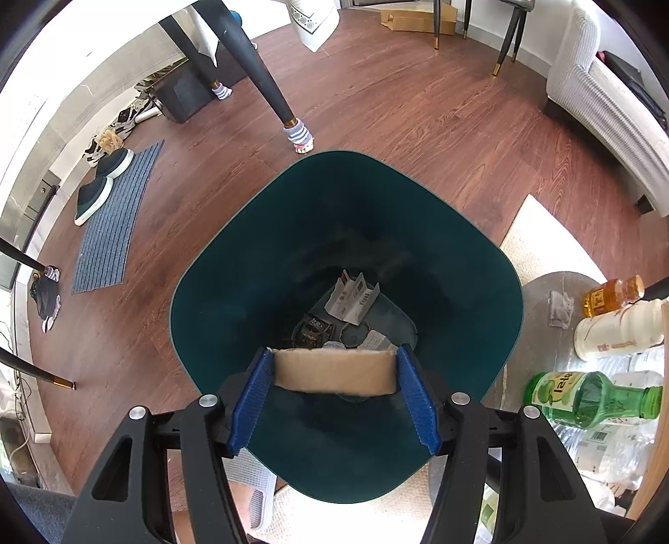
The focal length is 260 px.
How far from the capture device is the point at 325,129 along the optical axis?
1.927 ft

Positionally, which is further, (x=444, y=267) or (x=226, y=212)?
(x=226, y=212)

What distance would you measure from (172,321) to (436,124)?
722 mm

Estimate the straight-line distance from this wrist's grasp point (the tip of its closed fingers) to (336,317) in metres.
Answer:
0.294

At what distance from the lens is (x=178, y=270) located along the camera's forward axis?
20.44 inches

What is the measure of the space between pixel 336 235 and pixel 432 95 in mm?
661

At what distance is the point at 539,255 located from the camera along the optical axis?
16.67 inches

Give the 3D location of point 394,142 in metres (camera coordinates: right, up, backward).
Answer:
(0.148, 0.341, -0.549)

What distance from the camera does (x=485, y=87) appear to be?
0.607 meters

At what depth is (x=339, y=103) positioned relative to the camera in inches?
24.30

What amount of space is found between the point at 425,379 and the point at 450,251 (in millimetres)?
153

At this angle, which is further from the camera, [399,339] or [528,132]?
[528,132]

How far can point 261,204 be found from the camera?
201mm

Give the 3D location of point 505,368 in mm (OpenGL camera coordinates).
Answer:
(221, -110, -264)

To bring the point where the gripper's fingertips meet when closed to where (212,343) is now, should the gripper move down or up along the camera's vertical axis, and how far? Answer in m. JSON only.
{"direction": "down", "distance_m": 0.020}

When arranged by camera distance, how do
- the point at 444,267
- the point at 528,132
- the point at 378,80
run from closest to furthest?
the point at 444,267 < the point at 528,132 < the point at 378,80

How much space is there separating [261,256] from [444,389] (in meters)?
0.215

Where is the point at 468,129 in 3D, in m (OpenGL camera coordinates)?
(0.373, 0.423, -0.544)

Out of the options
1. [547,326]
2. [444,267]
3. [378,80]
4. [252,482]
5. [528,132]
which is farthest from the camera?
[378,80]

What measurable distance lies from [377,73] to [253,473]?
112.6 centimetres

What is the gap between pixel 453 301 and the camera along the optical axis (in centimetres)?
25.5

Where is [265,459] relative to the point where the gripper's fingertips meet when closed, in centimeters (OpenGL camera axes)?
(-4.7, -8.1, -0.8)

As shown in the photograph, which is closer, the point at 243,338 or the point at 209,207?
the point at 243,338

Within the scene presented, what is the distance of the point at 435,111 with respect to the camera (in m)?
0.574

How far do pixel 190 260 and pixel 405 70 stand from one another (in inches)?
36.69

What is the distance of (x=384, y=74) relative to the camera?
0.656 m

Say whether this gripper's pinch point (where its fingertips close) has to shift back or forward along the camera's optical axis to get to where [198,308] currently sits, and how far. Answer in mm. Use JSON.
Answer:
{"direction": "forward", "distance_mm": 73}
